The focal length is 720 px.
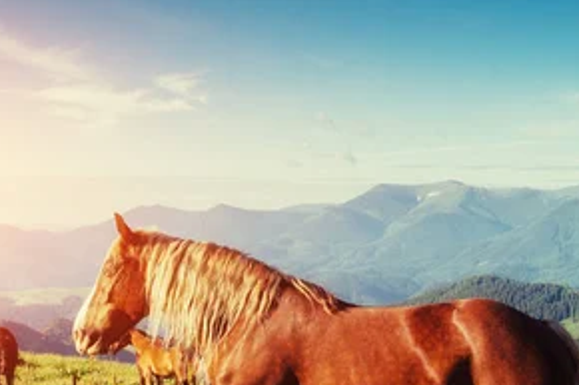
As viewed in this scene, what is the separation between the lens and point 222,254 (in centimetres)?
575

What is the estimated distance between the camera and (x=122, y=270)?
595 cm

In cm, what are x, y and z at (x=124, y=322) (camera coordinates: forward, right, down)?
(596, -140, 111)

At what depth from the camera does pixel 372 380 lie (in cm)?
491

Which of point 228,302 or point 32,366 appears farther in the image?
point 32,366

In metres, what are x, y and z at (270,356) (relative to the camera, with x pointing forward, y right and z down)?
(5.16, -0.14, 1.21)

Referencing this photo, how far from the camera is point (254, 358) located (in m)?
5.16

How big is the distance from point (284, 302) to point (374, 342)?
79cm

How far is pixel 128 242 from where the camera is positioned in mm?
5957

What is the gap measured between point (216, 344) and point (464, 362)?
185 cm

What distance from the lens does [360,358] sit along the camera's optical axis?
196 inches

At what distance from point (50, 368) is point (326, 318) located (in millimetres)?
21008

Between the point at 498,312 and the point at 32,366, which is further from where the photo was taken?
the point at 32,366

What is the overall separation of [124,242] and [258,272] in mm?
1203

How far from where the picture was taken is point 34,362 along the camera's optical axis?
25124mm

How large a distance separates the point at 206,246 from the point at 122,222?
70cm

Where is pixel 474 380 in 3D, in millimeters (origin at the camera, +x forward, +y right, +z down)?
(4858, 1265, 1295)

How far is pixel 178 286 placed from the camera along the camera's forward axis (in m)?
5.71

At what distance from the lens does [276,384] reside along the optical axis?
509cm

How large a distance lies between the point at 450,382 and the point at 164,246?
255cm
